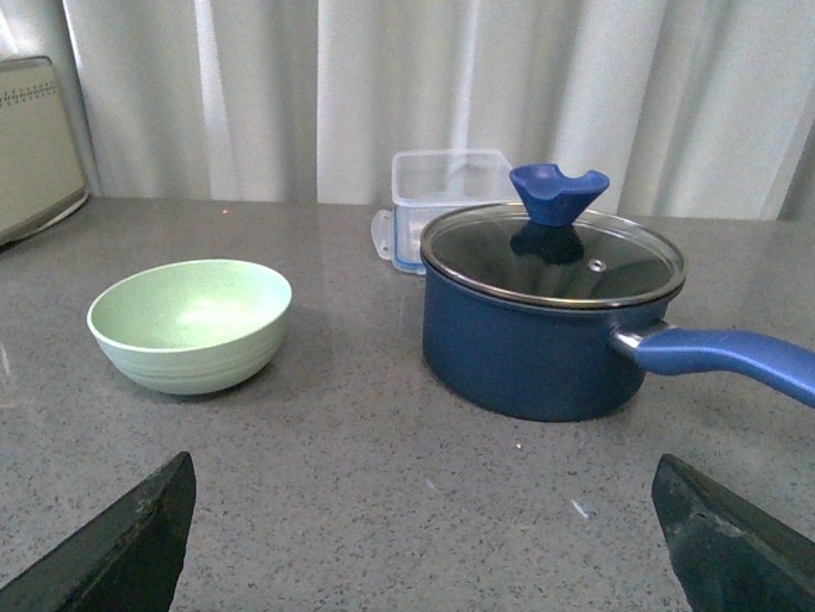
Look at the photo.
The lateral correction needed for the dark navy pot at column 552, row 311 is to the right.
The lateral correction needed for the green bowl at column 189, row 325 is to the left.
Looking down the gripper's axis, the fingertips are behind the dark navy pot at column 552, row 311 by 19.8 cm.
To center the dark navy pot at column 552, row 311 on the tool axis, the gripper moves 9.3 cm right and 6.9 cm down.
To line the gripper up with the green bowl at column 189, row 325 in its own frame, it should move 14.6 cm left and 13.4 cm down.
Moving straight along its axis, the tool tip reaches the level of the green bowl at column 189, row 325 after 30.3 cm.
